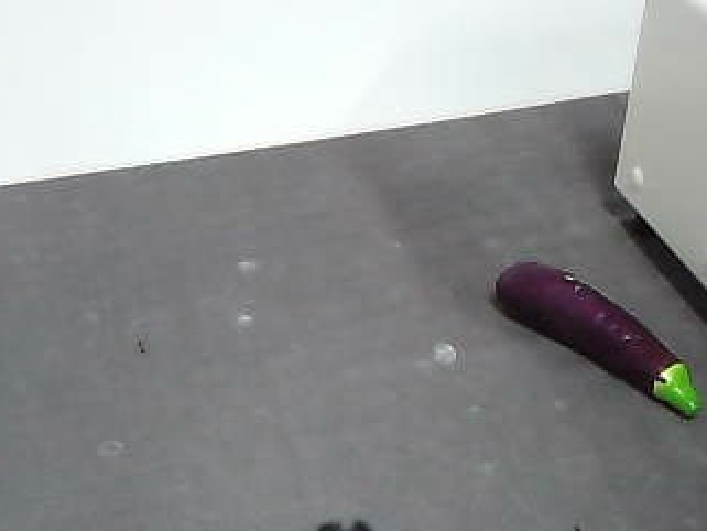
Query: What's the depth of the table at pixel (60, 485) in this frame? Give it in centimetres. A rough figure will do. Reply in plain English.
Result: Maybe 58 centimeters.
Query: Estimate how far from the lens the surface at (366, 133) is. Give it in centimetres. A rough figure will do. Reply in plain English.
Result: Somewhere near 96 centimeters.
Query: Compute the depth of the surface at (384, 523) in camera coordinates. Give it in centimetres. A rough figure will do. Reply in plain English.
Result: Its depth is about 55 centimeters.
Query: By how much does the camera's distance to the surface at (401, 56) exceed its distance to the surface at (496, 331)? Give it in centimetres. A rough figure will do. Reply in plain English.
Result: By about 24 centimeters.
Query: How far do you reckon the table at pixel (60, 485) is from the surface at (401, 56)? Give it in centimetres. A rough figure will do. Reply in plain English.
Result: Estimated: 53 centimeters.
Query: Tell me the distance between the camera and the surface at (666, 477). Give it in centimetres. A rough figure will do. Reply in plain English.
Result: Roughly 58 centimeters.
Query: Distance of the surface at (234, 247) from camera < 100 centimeters? Write 1 for yes and 0 for no.
Result: 1
